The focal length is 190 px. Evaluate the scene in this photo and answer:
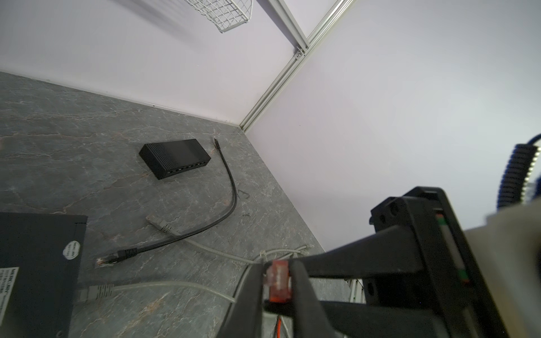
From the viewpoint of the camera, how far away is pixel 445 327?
3.04 inches

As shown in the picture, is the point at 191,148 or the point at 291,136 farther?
the point at 291,136

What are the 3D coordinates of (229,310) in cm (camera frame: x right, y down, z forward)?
(-7.4, 22.3, 31.6)

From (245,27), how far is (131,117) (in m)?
0.375

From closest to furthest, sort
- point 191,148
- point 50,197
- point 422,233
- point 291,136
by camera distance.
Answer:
point 422,233 → point 50,197 → point 191,148 → point 291,136

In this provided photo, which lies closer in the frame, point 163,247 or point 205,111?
point 163,247

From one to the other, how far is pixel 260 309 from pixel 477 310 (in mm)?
94

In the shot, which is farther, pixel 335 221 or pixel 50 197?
pixel 335 221

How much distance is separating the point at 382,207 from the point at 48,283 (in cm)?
31.1

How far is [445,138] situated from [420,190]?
654 millimetres

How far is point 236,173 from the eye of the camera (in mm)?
584

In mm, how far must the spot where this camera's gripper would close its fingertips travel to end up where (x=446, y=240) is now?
90

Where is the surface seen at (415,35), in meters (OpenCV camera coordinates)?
(0.447, -0.387, 0.603)

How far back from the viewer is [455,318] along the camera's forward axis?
78 millimetres

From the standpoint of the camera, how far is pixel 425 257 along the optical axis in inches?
3.53

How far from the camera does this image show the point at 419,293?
9.2 centimetres

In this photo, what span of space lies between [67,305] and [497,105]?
939 mm

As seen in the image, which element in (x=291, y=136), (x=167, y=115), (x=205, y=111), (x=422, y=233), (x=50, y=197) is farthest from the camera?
(x=291, y=136)

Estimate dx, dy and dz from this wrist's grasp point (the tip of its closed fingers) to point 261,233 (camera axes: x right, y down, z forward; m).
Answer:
(-0.032, 0.110, 0.395)

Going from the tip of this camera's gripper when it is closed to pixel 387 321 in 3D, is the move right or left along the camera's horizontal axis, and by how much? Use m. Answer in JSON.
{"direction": "right", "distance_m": 0.049}

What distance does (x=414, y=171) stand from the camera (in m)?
0.621

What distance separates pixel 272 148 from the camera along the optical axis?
0.825m

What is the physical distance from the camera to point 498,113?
1.743 feet

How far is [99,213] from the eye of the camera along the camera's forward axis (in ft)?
0.892

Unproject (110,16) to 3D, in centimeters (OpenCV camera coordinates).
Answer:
(-30.6, -26.1, 35.6)

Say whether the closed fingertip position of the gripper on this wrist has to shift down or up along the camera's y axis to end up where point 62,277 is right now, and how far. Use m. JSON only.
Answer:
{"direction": "down", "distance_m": 0.055}

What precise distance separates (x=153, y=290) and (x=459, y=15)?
3.139 feet
